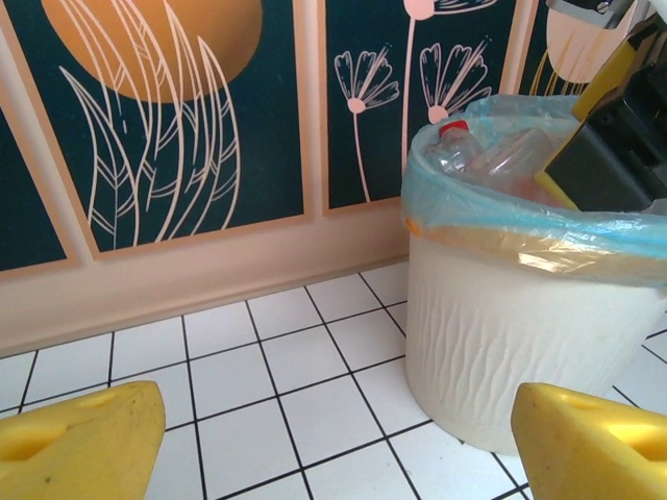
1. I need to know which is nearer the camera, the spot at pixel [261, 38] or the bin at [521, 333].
The bin at [521, 333].
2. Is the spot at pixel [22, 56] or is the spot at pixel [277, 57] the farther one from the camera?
The spot at pixel [277, 57].
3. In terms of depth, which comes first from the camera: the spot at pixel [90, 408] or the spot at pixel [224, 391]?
The spot at pixel [90, 408].
